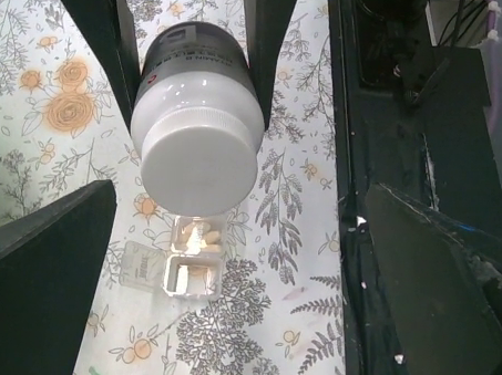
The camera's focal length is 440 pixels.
Question: closer to camera: the fern-and-flower table cover or the small bottle at (198, 118)?
A: the small bottle B: the fern-and-flower table cover
Answer: A: the small bottle

Question: Set the gripper width for the lid: how wide is it?
A: 2.1 cm B: 1.2 cm C: 3.7 cm
Answer: C: 3.7 cm

Question: the small bottle at (198, 118), width
A: 4.7 cm B: 7.6 cm
Answer: A: 4.7 cm

Question: Not the pixel distance, the real one: how far is the fern-and-flower table cover at (11, 74) from the lid at (198, 155)?
A: 17.3 cm B: 34.3 cm C: 24.4 cm
Answer: B: 34.3 cm

